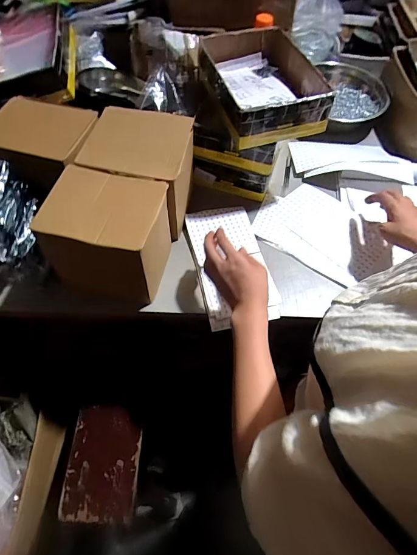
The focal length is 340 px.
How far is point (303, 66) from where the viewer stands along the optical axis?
0.681 metres

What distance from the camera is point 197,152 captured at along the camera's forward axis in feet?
2.264

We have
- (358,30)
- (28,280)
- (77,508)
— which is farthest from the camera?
(358,30)

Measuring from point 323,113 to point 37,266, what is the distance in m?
0.582

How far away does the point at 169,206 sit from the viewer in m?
0.595

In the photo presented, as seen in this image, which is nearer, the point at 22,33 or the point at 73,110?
the point at 73,110

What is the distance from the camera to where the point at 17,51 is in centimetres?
77.4

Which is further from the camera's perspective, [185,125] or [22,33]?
[22,33]

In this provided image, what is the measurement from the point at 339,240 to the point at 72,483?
2.456 feet

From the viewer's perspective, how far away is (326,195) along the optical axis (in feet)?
2.425

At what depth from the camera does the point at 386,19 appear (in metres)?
1.028

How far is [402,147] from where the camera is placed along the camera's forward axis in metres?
0.819

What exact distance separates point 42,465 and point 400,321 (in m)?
0.778

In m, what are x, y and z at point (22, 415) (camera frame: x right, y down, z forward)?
(-0.394, 0.292, 0.715)

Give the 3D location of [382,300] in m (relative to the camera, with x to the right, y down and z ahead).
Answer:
(0.152, 0.020, 0.295)

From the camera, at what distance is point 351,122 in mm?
811

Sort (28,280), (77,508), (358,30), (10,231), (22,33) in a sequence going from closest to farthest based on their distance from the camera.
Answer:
1. (10,231)
2. (28,280)
3. (77,508)
4. (22,33)
5. (358,30)

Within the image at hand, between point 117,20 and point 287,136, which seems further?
point 117,20

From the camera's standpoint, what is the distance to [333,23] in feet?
3.155

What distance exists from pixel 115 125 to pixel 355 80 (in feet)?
2.216

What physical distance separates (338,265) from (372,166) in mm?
262

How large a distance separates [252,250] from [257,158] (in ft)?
0.585

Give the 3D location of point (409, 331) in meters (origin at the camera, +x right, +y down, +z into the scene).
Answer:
(0.130, 0.035, 0.219)
